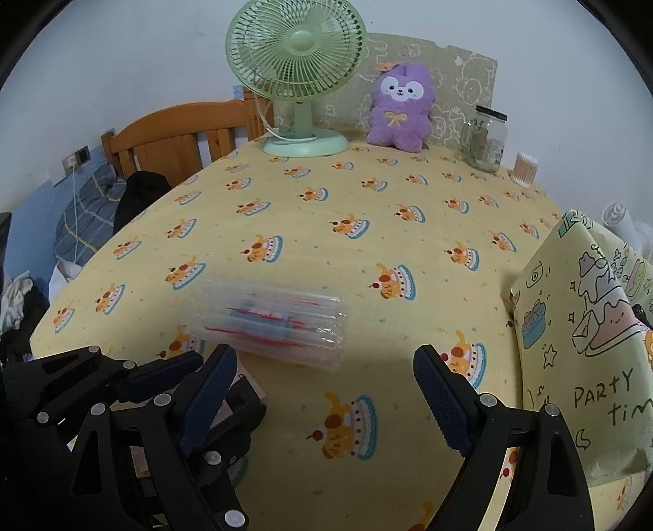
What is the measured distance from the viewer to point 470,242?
0.23m

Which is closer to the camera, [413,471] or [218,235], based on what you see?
[413,471]

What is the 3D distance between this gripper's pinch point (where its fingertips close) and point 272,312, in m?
0.04

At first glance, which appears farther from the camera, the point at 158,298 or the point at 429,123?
the point at 429,123

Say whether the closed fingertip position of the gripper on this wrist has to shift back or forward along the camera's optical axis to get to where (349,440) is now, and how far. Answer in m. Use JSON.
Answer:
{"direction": "back", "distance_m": 0.018}

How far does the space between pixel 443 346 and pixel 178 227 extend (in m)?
0.29

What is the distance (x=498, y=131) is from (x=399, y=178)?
273 millimetres

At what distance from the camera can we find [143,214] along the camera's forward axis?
28.1 centimetres

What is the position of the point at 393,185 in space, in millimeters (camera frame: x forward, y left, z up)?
(319, -94, 129)

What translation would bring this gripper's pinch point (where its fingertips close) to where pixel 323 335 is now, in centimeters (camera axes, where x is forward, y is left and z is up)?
(1.1, 0.2, 0.5)

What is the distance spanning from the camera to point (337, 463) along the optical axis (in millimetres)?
102

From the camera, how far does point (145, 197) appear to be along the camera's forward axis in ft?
1.97

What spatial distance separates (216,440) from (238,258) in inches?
6.18

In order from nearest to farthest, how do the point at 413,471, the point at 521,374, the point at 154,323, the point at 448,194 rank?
the point at 413,471, the point at 521,374, the point at 154,323, the point at 448,194

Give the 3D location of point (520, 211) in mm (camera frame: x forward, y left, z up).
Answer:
(295, -309, 107)

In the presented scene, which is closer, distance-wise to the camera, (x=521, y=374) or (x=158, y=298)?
(x=521, y=374)

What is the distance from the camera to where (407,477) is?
0.09m

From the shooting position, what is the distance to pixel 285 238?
0.23 meters

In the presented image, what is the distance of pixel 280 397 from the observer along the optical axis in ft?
0.42

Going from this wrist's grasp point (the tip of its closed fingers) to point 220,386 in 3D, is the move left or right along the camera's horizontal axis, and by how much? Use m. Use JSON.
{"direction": "left", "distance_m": 0.044}

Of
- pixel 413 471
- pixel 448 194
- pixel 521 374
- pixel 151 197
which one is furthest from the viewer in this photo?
pixel 151 197

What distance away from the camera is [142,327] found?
0.511ft

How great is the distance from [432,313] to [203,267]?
190mm

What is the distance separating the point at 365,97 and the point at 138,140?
0.88 metres

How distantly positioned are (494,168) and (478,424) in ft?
1.77

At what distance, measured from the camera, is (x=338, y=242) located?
22.6cm

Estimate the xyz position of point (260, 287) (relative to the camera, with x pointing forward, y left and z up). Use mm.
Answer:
(186, 49, -6)
